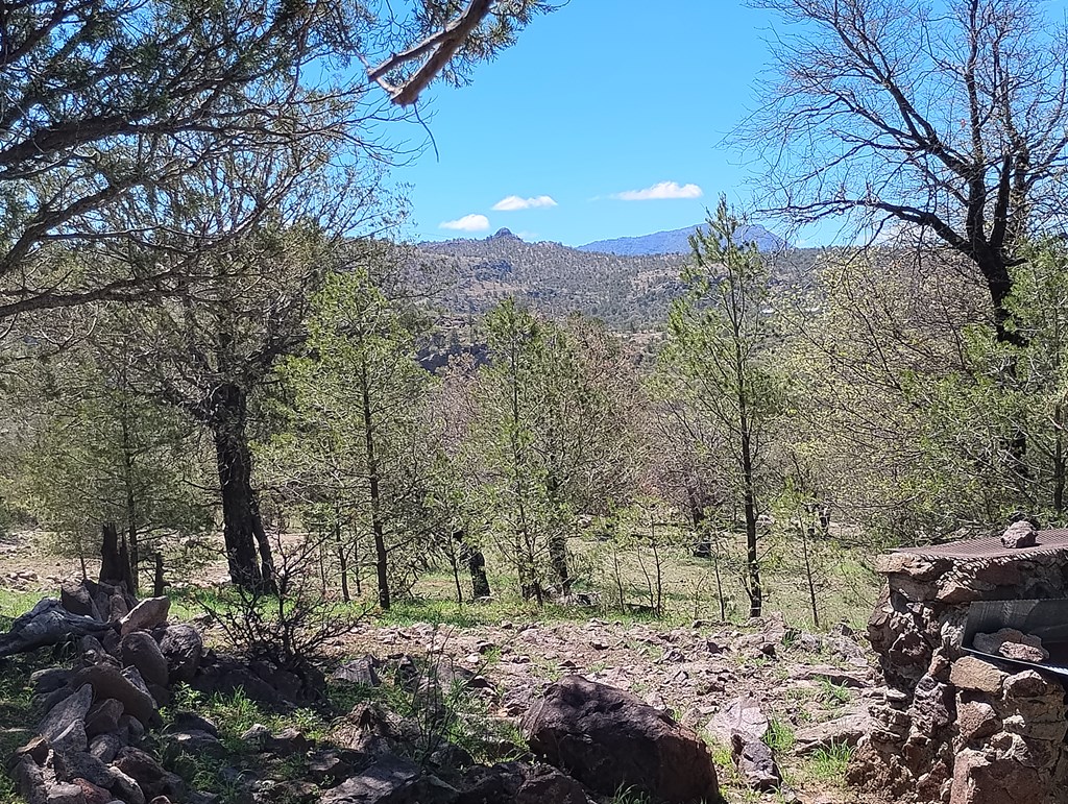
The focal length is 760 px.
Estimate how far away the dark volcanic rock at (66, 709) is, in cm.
410.9
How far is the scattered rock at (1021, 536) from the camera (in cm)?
527.7
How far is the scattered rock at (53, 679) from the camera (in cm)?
494.9
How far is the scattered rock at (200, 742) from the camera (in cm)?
445.7
